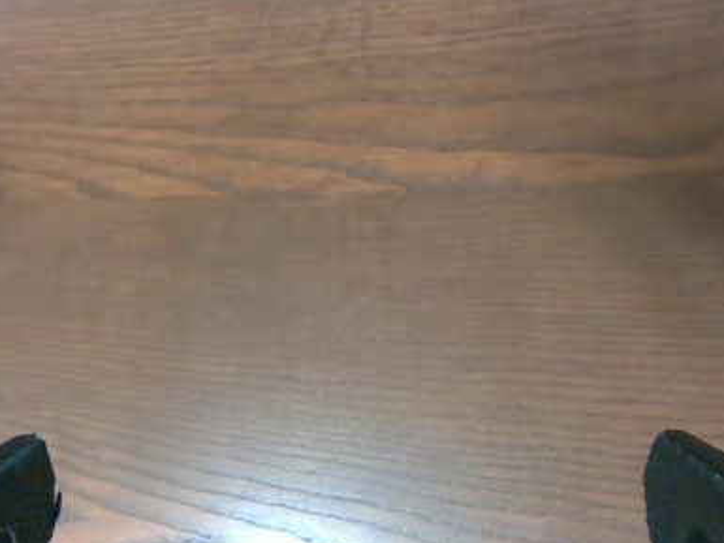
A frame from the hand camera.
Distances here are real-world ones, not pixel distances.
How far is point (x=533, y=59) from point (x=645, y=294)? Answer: That's roughly 5.1 inches.
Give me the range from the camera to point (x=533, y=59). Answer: 12.1 inches from the camera.
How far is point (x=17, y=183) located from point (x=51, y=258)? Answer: Somewhere around 2.5 inches.
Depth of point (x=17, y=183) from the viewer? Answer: 15.3 inches or so.
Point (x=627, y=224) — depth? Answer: 11.0 inches from the camera.
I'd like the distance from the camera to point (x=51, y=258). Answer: 14.5 inches from the camera.
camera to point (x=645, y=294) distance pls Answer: Close to 10.7 inches.
